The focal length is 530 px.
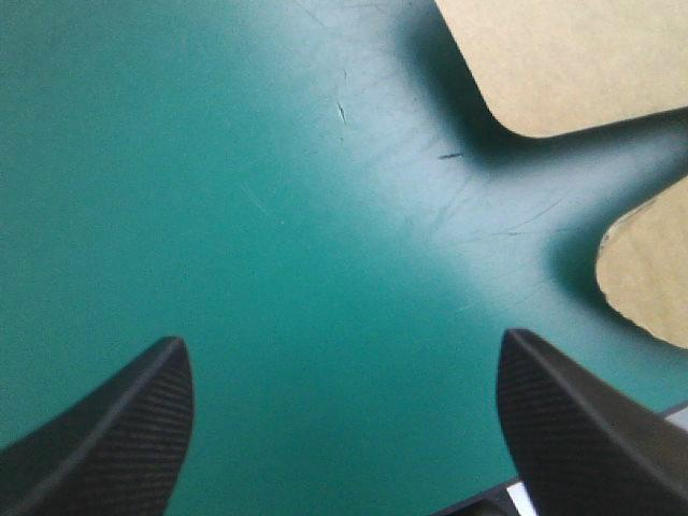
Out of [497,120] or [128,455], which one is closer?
[128,455]

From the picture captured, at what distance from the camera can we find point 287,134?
22.5 cm

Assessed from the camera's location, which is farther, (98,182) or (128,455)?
(98,182)

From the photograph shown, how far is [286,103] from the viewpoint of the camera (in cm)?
22.5

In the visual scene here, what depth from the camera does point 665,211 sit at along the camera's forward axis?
202 mm

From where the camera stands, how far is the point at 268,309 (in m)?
0.224

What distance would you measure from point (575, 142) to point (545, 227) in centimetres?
3.5

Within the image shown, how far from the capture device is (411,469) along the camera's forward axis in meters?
0.215

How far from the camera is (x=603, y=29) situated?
0.202m

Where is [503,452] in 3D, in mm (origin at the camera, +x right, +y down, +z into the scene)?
(64, 87, 210)

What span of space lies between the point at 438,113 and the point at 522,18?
0.153ft

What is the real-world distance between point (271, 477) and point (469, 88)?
0.180 metres

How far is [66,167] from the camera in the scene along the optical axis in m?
0.239

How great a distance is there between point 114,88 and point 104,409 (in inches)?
7.36

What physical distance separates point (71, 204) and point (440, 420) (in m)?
0.183

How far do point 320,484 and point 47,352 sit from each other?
0.436ft

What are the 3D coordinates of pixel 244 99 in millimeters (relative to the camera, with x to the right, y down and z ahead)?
(-41, -57, 228)

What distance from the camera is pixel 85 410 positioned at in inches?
3.35

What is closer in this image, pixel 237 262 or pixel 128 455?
pixel 128 455

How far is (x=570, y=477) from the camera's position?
0.087m

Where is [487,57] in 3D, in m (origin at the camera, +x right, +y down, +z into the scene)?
(0.056, -0.066, 0.204)
